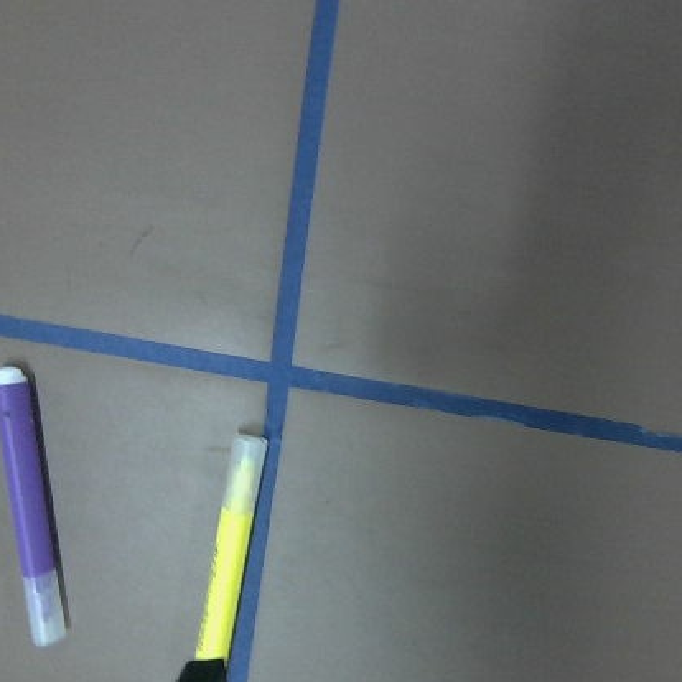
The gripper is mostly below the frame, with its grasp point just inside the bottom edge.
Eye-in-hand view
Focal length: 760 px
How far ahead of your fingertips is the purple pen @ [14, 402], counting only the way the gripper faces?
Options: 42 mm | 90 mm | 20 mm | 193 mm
193 mm
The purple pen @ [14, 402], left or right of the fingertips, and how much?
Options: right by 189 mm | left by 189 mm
left by 189 mm
